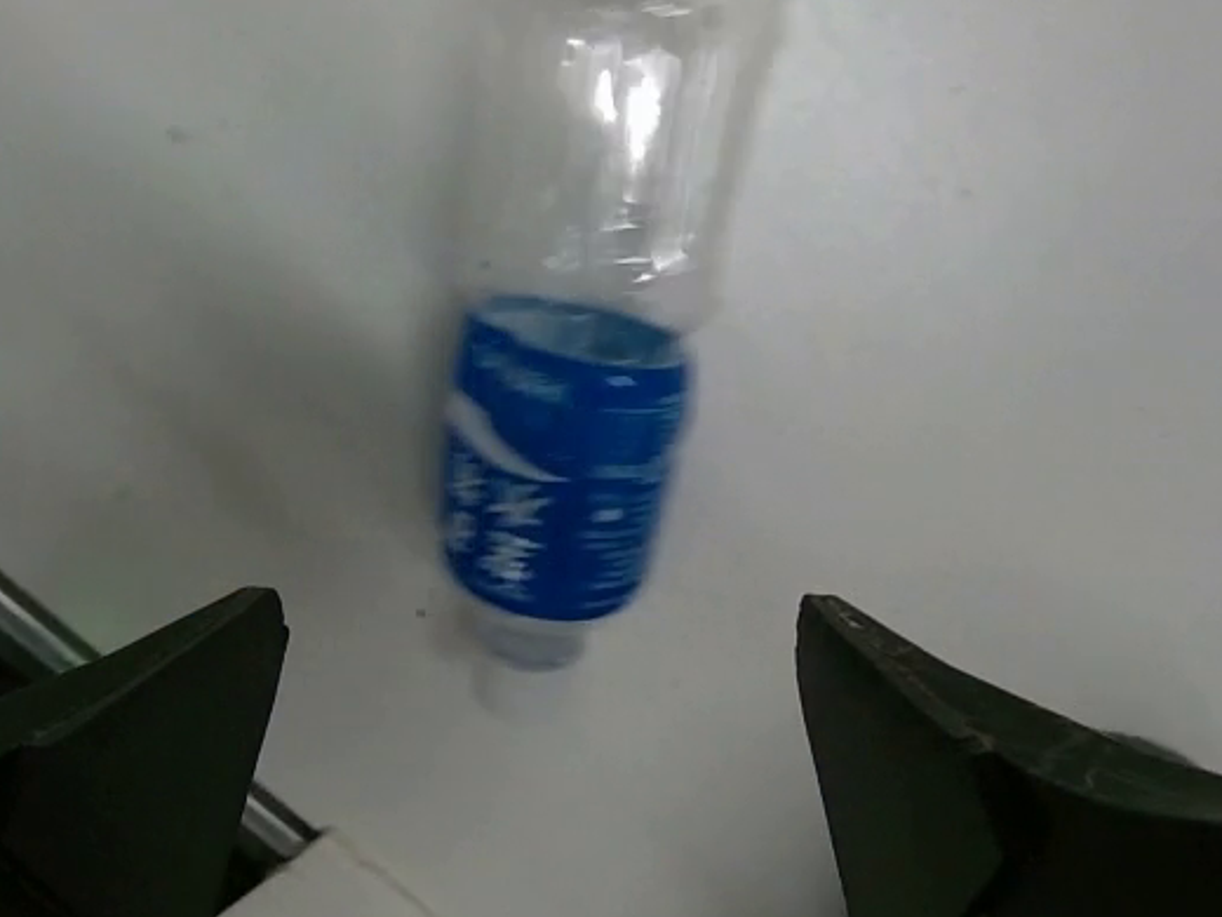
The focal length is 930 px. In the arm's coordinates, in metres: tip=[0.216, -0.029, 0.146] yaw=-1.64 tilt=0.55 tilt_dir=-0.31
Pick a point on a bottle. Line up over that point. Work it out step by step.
Bottle: at (623, 48)
Spot straight below the gripper: (498, 457)
Offset right in the picture ≈ 0.037 m
Offset up in the picture ≈ 0.098 m
Picture right, in the arm's axes = (cos(yaw), sin(yaw)) = (cos(-1.64), sin(-1.64)) = (-0.069, -0.998)
Picture up, in the arm's axes = (-sin(yaw), cos(yaw)) = (0.998, -0.069)
Move = offset right × picture right + offset up × picture up = 0.037 × (-0.069, -0.998) + 0.098 × (0.998, -0.069) = (0.095, -0.044) m
New position = tip + move = (0.216, -0.029) + (0.095, -0.044) = (0.311, -0.073) m
Distance to move = √(0.095² + (-0.044)²) = 0.105 m
Already lined up (within 0.02 m)? 0.105 ≥ 0.02, so no
